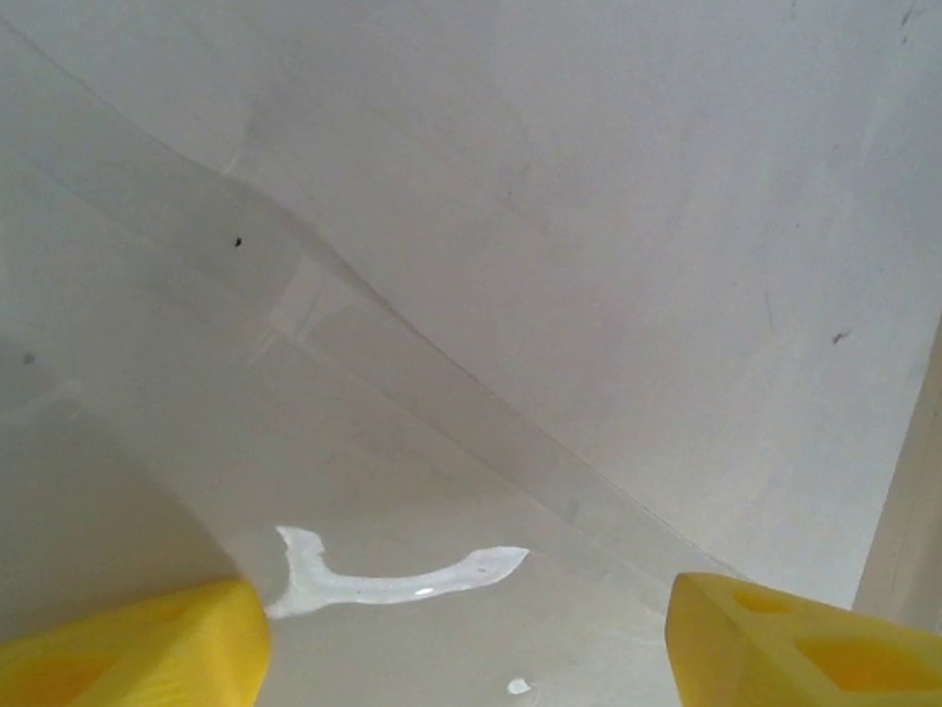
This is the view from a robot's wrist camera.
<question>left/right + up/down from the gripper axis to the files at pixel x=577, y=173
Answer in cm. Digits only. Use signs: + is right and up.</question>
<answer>(2, 6)</answer>
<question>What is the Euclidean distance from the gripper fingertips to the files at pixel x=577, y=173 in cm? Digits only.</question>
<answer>7</answer>
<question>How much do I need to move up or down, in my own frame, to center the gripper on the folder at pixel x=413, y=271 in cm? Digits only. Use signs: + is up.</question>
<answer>5</answer>
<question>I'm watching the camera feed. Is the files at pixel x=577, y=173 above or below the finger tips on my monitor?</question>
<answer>above</answer>
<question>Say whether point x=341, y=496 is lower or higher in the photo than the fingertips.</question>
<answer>higher</answer>
